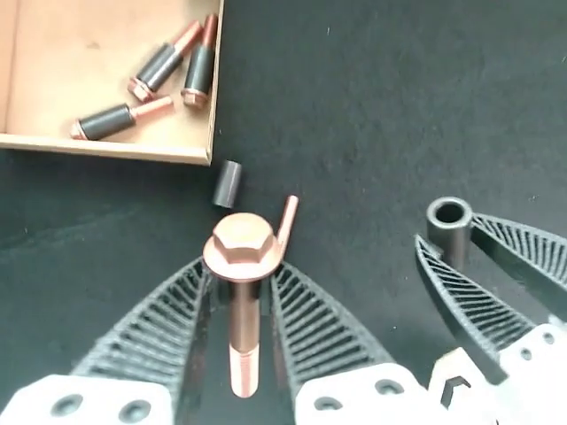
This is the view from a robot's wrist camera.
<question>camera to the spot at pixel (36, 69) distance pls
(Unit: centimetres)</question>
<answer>29.1 centimetres or so.</answer>
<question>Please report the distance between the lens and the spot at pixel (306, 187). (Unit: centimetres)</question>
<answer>Estimated at 31.6 centimetres.</answer>
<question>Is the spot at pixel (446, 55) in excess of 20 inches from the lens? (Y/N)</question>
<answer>N</answer>
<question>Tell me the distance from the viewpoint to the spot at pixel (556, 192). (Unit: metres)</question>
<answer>Close to 0.338 metres.</answer>
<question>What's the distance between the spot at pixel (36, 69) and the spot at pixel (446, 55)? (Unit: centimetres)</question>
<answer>Roughly 32.0 centimetres in a straight line.</answer>
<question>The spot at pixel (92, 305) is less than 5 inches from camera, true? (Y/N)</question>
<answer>N</answer>
